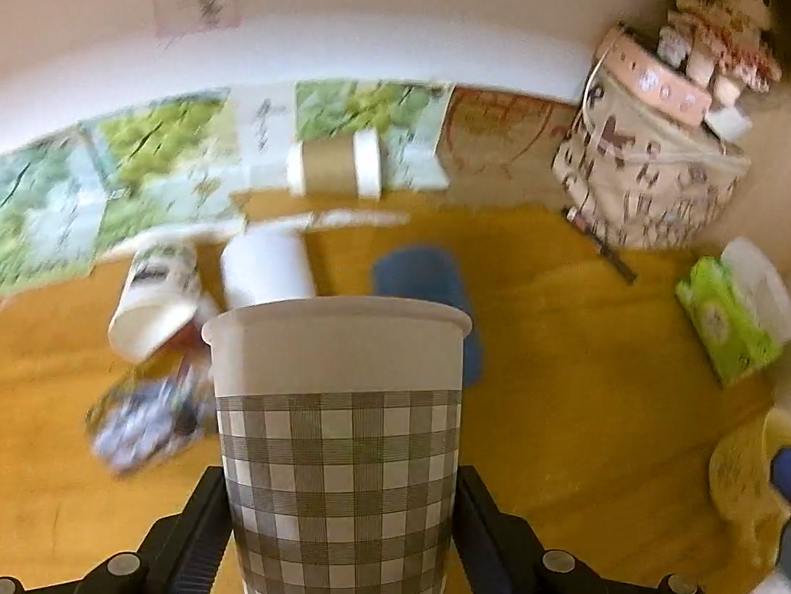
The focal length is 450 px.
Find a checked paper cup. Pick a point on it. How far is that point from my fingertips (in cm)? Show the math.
Where the fingertips would meet: pixel (336, 479), depth ~ 13.1 cm
Checked paper cup: pixel (338, 479), depth ~ 8.5 cm
Forward = object depth - fingertip depth = 8.5 - 13.1 = -4.6 cm
Right of the fingertips ~ 0.1 cm
Down from the fingertips ~ -1.2 cm
Distance = sqrt(forward**2 + right**2 + down**2) = sqrt((-4.6)**2 + 0.1**2 + (-1.2)**2) = 4.8 cm
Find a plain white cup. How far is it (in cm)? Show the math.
Position in the image: (268, 273)
Opposite edges: (221, 270), (308, 258)
Size in pixels = sqrt((308 - 221)**2 + (270 - 258)**2) = 88 px
Actual size ~ 6.5 cm
Depth = focal length * actual size / size in pixels = 450 * 6.5 / 88 = 33.2 cm
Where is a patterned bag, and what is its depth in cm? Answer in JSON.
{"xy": [648, 175], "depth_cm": 32.2}
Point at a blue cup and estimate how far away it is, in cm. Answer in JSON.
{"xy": [427, 283], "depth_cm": 30.2}
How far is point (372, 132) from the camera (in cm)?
36.1
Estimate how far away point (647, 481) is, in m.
0.300
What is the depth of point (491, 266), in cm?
38.9
